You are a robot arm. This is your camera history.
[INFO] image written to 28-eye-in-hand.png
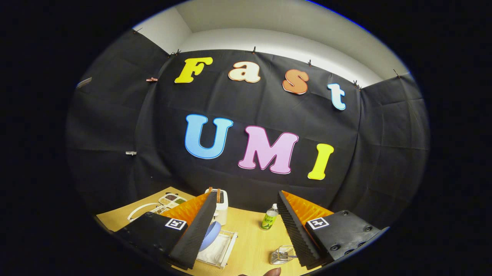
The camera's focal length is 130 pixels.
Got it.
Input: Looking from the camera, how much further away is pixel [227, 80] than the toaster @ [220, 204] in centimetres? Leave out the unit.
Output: 27.6
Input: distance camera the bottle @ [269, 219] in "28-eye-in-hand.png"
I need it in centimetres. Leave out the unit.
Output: 48.2
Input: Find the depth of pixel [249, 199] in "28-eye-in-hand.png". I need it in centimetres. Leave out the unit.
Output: 76.5
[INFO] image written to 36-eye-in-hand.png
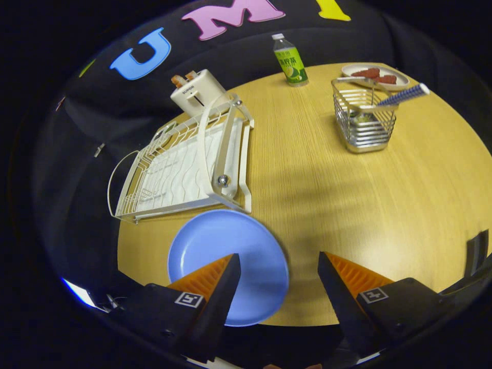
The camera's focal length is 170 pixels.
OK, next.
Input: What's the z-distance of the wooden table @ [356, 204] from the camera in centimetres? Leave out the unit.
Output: 18.1
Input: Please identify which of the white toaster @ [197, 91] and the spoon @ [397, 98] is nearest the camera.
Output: spoon
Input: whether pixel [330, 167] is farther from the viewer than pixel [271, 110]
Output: No.
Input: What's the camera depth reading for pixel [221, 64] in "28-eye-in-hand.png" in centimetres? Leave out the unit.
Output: 76.5
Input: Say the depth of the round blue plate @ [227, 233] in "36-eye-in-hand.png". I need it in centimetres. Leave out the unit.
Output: 23.9
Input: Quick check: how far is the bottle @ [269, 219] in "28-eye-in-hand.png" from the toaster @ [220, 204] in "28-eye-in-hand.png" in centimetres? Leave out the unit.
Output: 24.3
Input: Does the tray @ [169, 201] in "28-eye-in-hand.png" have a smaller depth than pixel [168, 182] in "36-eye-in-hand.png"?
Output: No.
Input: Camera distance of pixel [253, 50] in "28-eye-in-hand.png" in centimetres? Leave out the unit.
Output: 78.3
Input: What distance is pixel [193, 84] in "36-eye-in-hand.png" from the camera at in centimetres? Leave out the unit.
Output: 35.3
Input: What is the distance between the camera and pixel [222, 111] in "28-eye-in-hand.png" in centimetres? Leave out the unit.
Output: 76.2
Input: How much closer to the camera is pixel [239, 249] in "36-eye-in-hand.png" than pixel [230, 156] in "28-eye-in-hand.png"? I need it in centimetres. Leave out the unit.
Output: 54.3
